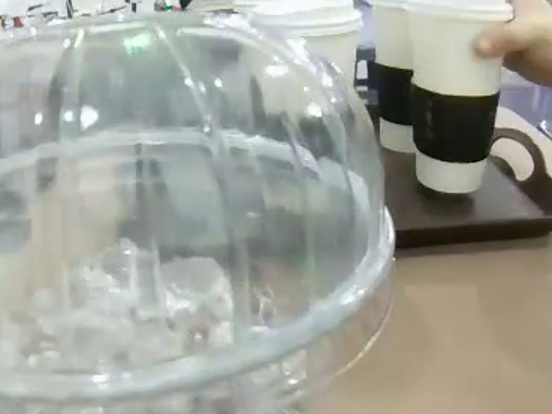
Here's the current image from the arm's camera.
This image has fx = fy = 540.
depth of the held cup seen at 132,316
7.5 cm
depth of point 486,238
41.6 cm
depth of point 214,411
7.5 cm
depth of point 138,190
8.0 cm
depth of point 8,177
7.8 cm
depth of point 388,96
54.4 cm
